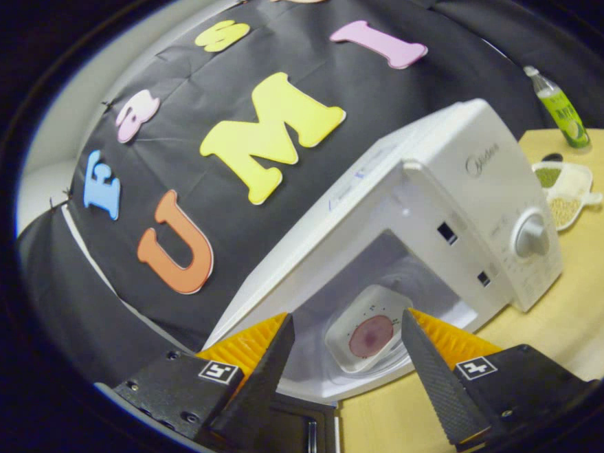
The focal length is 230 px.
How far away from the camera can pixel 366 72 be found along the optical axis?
1.501 ft

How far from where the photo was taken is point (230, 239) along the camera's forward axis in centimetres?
61.1

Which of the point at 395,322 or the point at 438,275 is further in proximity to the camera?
the point at 395,322

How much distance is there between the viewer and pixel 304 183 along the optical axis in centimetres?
56.0

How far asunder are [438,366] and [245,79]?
0.789 meters

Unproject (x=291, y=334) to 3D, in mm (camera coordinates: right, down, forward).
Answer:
(-10, 83, 134)

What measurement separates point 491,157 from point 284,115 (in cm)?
55.8

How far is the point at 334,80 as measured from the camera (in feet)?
1.597

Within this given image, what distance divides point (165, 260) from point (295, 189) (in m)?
0.532

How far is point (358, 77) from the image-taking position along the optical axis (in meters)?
0.468

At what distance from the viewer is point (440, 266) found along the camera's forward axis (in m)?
0.157

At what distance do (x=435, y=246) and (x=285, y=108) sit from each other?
0.569 metres

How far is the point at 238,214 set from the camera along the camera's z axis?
1.955ft

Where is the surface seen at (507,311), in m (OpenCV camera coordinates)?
(0.250, 0.124, 0.162)

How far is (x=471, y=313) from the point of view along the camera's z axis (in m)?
0.178

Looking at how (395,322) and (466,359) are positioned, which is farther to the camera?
(395,322)

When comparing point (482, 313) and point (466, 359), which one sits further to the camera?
point (482, 313)

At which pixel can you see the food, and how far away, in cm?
(370, 335), 28.8 cm
